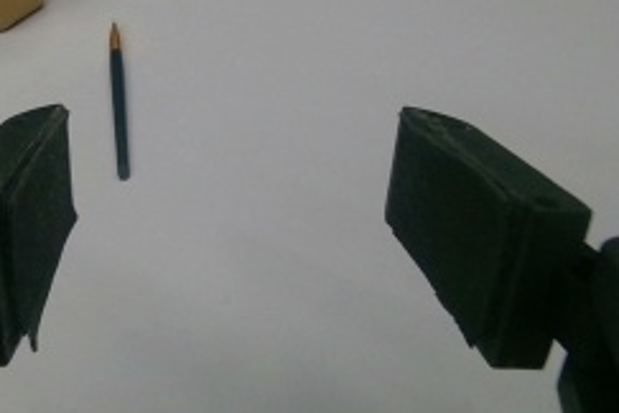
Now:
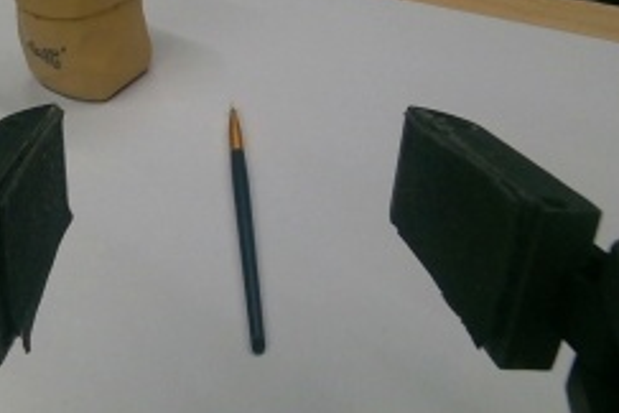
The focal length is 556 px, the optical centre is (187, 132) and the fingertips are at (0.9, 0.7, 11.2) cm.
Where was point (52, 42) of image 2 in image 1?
out of view
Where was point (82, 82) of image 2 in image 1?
out of view
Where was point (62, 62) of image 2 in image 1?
out of view
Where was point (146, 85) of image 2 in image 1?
[42, 17]
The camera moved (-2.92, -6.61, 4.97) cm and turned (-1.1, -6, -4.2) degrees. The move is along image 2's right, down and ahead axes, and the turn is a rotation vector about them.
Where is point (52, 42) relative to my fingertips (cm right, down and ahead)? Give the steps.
Same point in image 1: out of view, so can't triangulate
Estimated depth ~ 32.1 cm
Right of the camera = (x - centre x) * depth / focal length = (52 - 187) * 32.1 / 556 = -7.8 cm
Down from the camera = (y - centre y) * depth / focal length = (42 - 132) * 32.1 / 556 = -5.2 cm
From the fingertips = (right, down, depth) - fingertips = (-7.8, -5.2, 32.1) - (0.9, 0.7, 11.2) = (-8.7, -5.9, 20.9) cm
Would closing now pinch that exact spot? no
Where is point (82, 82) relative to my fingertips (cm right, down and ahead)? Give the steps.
Same point in image 1: out of view, so can't triangulate
Estimated depth ~ 33.1 cm
Right of the camera = (x - centre x) * depth / focal length = (82 - 187) * 33.1 / 556 = -6.3 cm
Down from the camera = (y - centre y) * depth / focal length = (82 - 132) * 33.1 / 556 = -3.0 cm
From the fingertips = (right, down, depth) - fingertips = (-6.3, -3.0, 33.1) - (0.9, 0.7, 11.2) = (-7.2, -3.7, 21.9) cm
Would closing now pinch that exact spot? no
